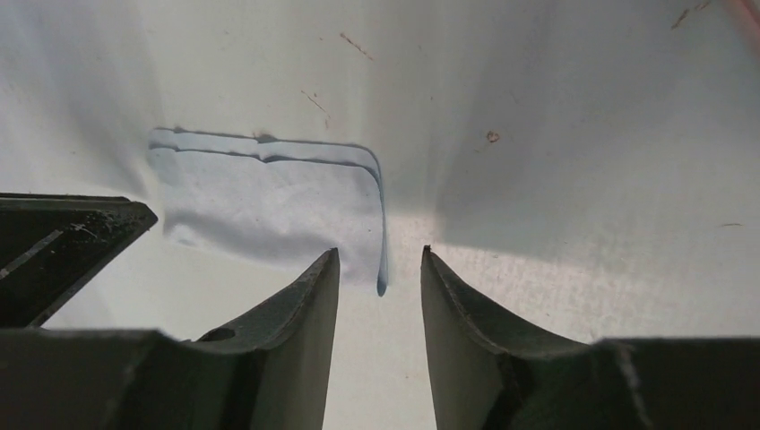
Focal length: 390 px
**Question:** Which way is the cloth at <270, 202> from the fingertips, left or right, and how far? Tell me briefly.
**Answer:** Maybe 5.4 centimetres to the left.

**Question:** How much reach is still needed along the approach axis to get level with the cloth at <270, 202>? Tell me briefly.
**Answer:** Still 4.3 centimetres.

